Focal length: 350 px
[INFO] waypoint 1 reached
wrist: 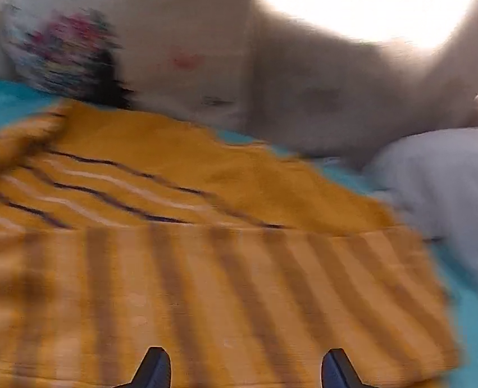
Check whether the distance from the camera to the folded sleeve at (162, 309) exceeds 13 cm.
yes
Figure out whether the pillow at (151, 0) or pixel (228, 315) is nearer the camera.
pixel (228, 315)
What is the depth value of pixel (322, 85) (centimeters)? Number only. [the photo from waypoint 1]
44.6
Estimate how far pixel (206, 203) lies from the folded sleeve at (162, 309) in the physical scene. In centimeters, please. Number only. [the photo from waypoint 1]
11.2
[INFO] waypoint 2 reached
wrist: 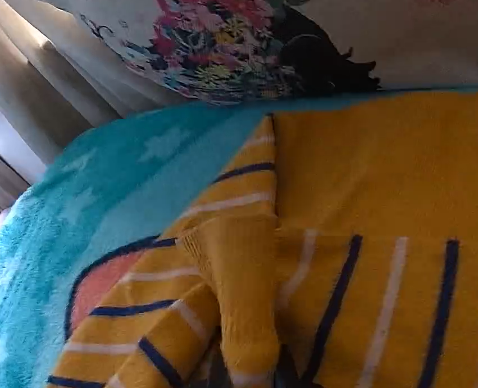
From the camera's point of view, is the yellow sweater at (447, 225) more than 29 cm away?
no
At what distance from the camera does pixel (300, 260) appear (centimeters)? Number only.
14.4
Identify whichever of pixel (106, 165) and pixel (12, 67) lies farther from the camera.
pixel (12, 67)
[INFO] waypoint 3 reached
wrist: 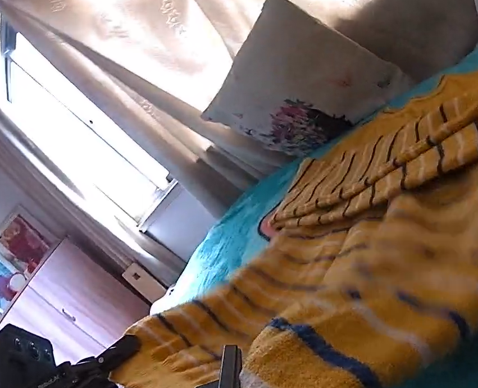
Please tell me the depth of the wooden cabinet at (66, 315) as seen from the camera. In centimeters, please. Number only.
178.7
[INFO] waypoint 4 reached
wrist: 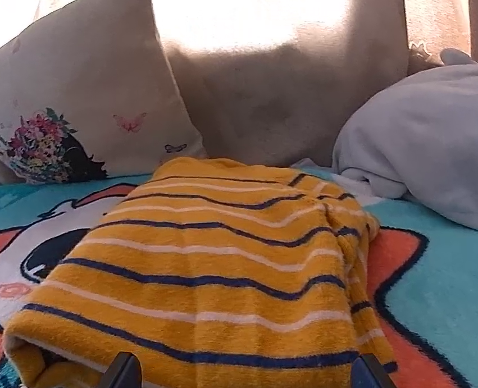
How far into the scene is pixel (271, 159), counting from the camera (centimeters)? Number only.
54.5
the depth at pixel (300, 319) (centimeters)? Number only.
14.8
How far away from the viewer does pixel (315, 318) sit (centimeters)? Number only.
14.5
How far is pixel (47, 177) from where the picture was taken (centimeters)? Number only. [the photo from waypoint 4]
46.9
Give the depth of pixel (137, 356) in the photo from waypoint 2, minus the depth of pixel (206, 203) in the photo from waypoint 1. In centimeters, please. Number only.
-15.4
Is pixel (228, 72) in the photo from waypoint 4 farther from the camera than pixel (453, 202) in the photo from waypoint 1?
yes
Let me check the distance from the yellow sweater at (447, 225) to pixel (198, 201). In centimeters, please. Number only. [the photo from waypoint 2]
13.2
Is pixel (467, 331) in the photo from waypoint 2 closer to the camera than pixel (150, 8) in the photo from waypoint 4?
yes
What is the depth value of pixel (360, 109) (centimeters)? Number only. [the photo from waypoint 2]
19.9
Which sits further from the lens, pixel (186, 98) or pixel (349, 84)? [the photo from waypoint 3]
pixel (186, 98)
